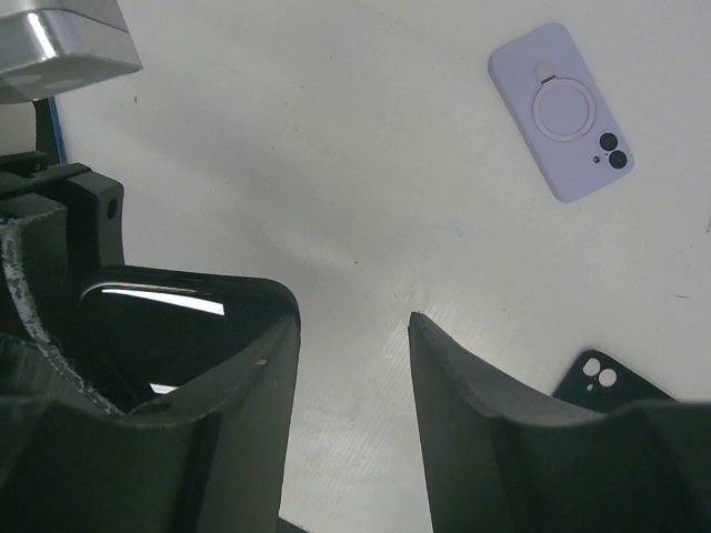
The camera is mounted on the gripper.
How far off is the phone at pixel <157, 322> from the hand's fingertips, in millimetres?
Answer:
Around 65 mm
In the left-right direction, how far is the silver housing at pixel <67, 38> from the fingers, in millimetres?
Answer:
Left by 67 mm
Is the lavender case at pixel <566, 111> less than 600 mm from where the fingers end?
Answer:
Yes
remaining fingertip advance to the silver housing at pixel <67, 38>, in millimetres?
Answer:
Around 26 mm
